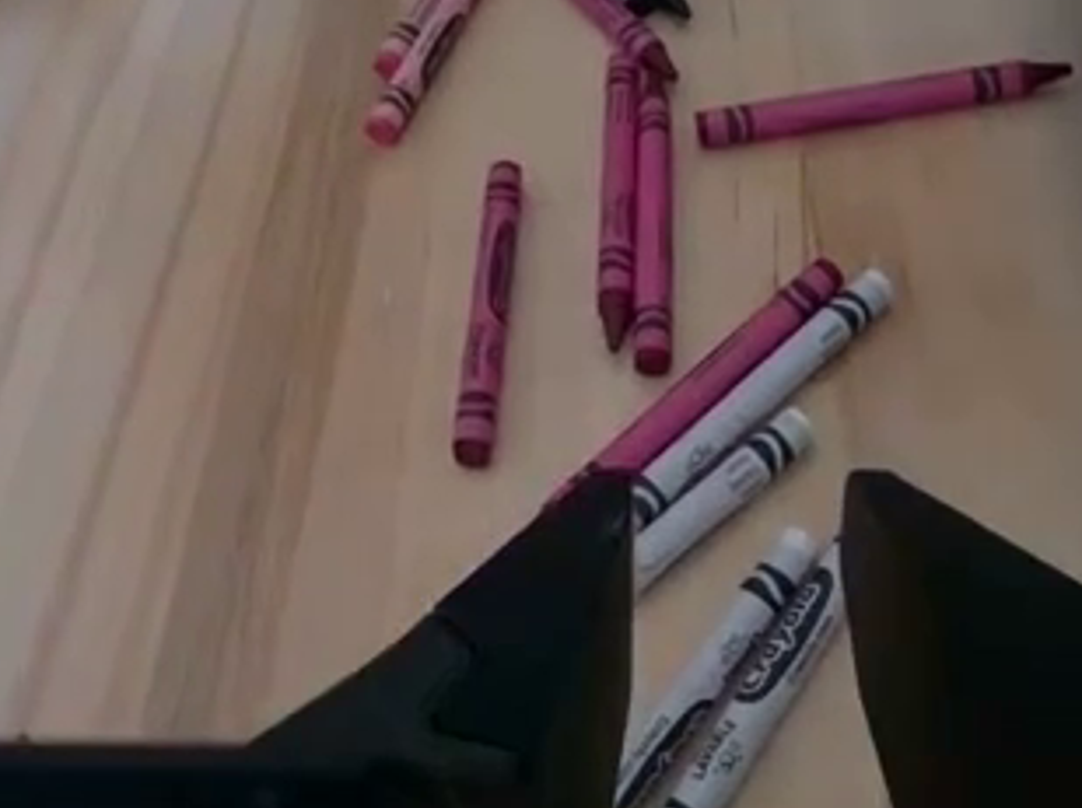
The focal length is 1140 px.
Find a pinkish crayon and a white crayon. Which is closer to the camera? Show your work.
Pinkish crayon: at (891, 99), depth ≈ 27.7 cm
White crayon: at (772, 582), depth ≈ 20.8 cm
Comparison: 20.8 < 27.7
Closer to the camera: white crayon
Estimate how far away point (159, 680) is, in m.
0.22
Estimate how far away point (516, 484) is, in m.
0.23
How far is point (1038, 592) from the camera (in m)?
0.08
